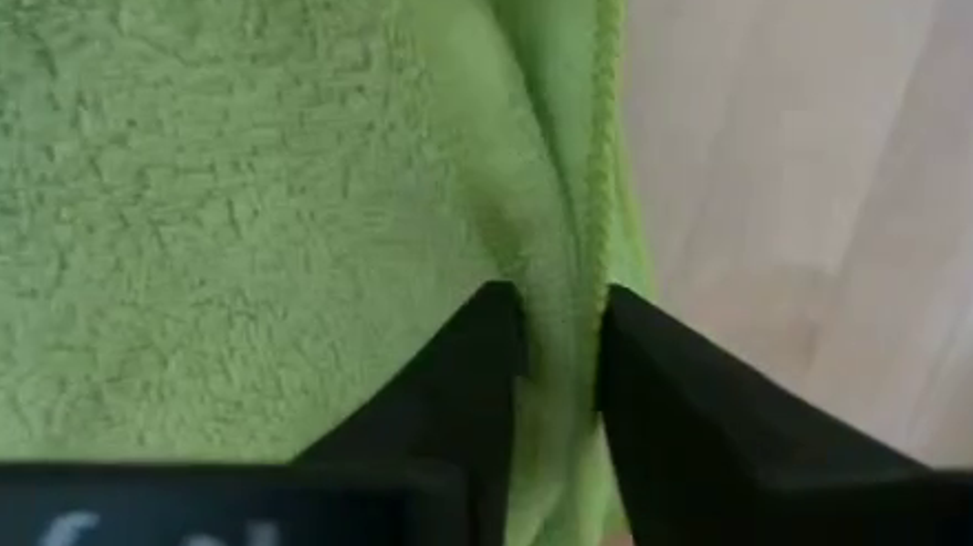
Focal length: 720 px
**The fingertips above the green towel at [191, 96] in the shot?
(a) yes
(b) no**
(b)

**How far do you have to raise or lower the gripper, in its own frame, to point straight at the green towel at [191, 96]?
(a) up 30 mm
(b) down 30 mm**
(a)

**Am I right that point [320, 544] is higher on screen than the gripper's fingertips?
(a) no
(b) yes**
(a)

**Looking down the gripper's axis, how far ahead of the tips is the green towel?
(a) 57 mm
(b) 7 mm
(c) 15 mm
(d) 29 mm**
(d)

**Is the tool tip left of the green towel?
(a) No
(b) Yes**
(a)

